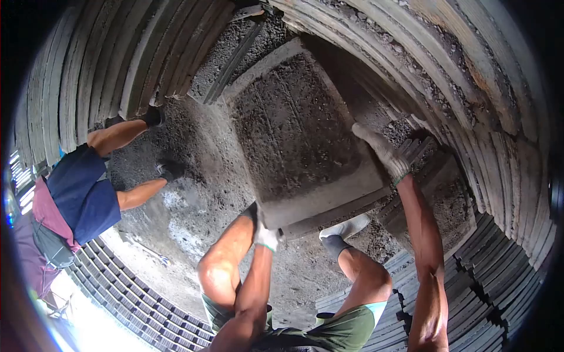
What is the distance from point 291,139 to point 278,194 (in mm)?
135

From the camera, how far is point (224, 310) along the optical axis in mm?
311

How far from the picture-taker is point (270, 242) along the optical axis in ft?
1.543

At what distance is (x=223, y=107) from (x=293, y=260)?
0.853 meters

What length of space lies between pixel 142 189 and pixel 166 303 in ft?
9.816

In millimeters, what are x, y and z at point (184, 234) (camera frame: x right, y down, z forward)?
(-800, 439, 1217)

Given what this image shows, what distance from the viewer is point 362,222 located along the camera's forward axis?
0.669 meters

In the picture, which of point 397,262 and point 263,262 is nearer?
point 263,262

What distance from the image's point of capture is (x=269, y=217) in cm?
45.7

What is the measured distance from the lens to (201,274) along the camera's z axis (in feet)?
1.049

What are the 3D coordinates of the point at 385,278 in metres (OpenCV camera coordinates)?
(0.226, 0.226, 0.316)

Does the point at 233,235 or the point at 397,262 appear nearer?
the point at 233,235

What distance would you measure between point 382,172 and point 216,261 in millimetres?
406

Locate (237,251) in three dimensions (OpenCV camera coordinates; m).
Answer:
(-0.122, 0.185, 0.424)

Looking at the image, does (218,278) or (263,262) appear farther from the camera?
(263,262)

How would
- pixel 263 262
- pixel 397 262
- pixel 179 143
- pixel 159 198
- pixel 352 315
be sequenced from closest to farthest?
pixel 352 315
pixel 263 262
pixel 397 262
pixel 179 143
pixel 159 198

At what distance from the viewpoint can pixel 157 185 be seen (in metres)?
0.780

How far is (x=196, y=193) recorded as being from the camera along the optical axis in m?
1.017

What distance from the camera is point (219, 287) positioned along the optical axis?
32.1 centimetres

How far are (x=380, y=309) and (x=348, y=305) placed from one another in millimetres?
85

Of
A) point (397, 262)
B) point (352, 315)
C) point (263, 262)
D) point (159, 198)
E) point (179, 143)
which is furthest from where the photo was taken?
point (159, 198)

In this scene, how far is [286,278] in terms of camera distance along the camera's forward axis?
1.052 meters

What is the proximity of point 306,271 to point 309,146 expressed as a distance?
856 mm
